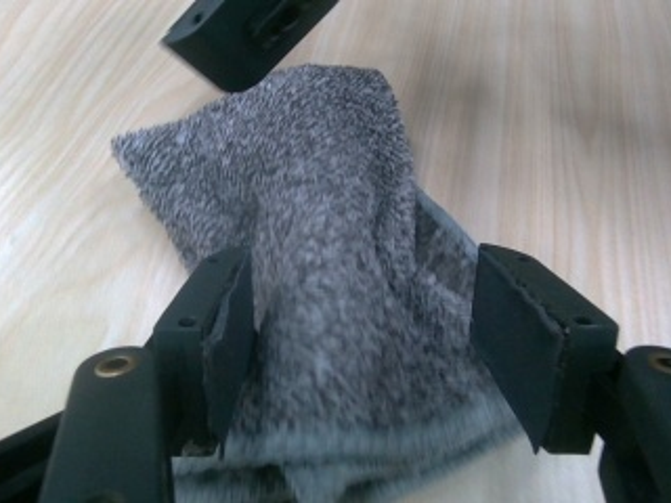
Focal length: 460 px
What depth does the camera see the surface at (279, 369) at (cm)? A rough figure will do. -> roughly 9 cm
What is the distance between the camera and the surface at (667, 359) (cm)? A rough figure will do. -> roughly 6 cm
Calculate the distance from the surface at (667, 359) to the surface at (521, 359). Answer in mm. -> roughly 21 mm
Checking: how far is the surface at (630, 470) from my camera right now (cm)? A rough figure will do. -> roughly 6 cm
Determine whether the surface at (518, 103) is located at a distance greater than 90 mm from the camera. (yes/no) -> yes
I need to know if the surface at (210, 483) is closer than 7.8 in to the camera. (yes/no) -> yes
